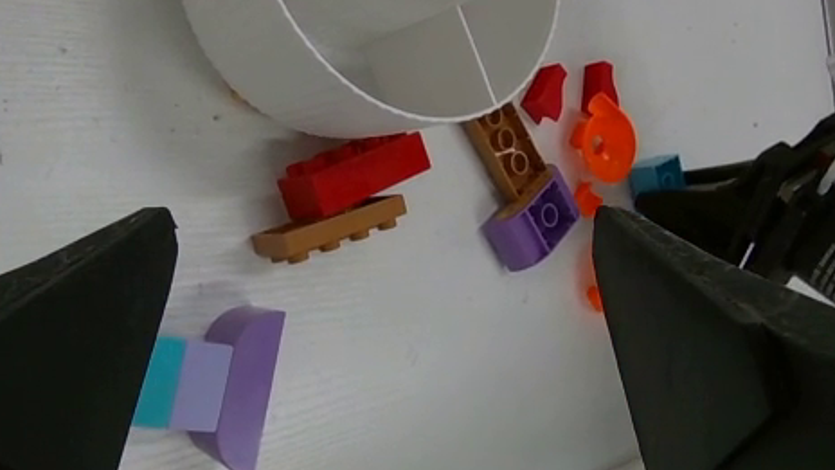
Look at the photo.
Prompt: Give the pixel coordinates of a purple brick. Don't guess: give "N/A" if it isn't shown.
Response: (x=529, y=222)

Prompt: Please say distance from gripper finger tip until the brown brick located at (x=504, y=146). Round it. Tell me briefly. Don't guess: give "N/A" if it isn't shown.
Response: It's 26 centimetres.

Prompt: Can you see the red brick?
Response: yes

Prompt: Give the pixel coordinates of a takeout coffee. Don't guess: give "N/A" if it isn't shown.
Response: N/A

